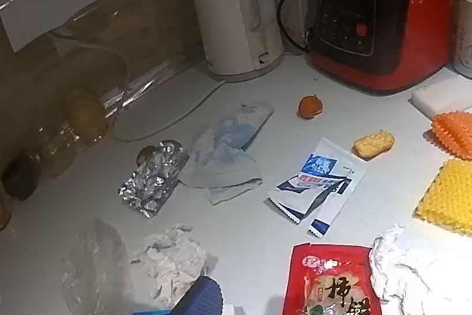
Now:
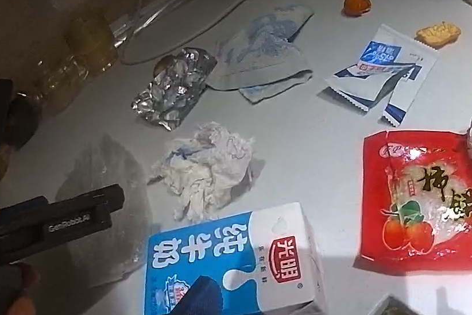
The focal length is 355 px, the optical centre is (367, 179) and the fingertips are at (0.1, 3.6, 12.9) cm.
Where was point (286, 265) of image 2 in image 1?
out of view
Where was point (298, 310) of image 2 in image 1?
out of view
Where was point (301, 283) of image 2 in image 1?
out of view
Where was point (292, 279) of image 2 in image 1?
out of view
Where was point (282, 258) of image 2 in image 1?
out of view
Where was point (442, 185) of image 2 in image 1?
[344, 294]
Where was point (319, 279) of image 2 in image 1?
out of view
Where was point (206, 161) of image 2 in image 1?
[173, 259]
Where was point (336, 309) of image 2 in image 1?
out of view
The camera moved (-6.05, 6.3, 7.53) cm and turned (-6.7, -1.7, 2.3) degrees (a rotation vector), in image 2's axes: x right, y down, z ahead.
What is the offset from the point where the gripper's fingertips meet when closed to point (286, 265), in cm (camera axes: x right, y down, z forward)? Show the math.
Match in image 1: out of view, so can't triangulate
Depth ≈ 18.0 cm
Right of the camera ≈ -4.3 cm
Down from the camera ≈ 4.5 cm
Offset = (right, down, depth) − fingertips = (-4.3, 4.5, 18.0) − (0.1, 3.6, 12.9) = (-4.4, 0.9, 5.1) cm
Between the fingers? no
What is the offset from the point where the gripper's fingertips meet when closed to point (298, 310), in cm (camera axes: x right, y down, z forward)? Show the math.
Match in image 1: out of view, so can't triangulate
Depth ≈ 17.6 cm
Right of the camera ≈ -3.6 cm
Down from the camera ≈ 6.9 cm
Offset = (right, down, depth) − fingertips = (-3.6, 6.9, 17.6) − (0.1, 3.6, 12.9) = (-3.7, 3.3, 4.7) cm
Between the fingers? no
